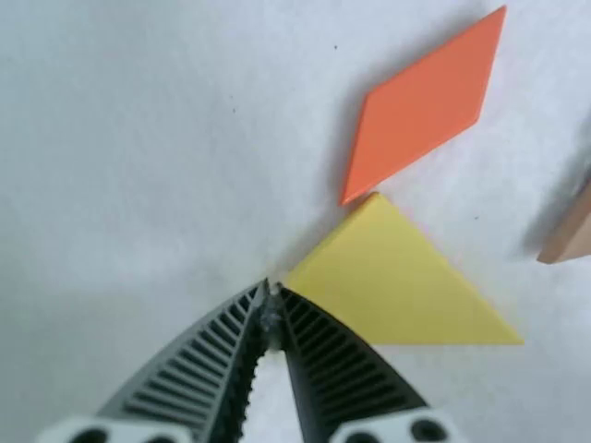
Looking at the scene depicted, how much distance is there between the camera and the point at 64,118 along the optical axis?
13.4cm

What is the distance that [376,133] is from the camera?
0.125 m

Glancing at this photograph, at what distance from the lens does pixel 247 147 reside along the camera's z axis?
13.5 cm

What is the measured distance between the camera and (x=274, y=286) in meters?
0.138

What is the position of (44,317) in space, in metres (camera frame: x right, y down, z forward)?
(-0.084, 0.031, 0.141)

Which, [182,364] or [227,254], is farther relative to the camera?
[227,254]

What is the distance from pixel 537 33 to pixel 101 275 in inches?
6.30

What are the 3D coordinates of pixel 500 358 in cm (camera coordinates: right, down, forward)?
(6.9, 4.6, 14.1)

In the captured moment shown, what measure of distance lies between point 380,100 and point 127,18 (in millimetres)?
82

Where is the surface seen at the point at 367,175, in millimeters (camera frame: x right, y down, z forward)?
(22, -14, 126)

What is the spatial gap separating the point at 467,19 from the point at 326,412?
0.120 m

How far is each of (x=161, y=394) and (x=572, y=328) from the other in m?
0.133

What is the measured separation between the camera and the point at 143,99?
133 millimetres

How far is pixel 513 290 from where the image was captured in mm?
139

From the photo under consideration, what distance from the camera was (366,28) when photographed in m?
0.130

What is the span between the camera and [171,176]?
0.136 metres

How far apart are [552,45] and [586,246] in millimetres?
64

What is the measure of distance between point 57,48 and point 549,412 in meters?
0.202

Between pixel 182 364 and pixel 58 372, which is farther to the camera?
pixel 58 372

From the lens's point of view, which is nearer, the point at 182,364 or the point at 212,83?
the point at 182,364

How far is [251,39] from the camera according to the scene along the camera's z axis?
0.429 feet
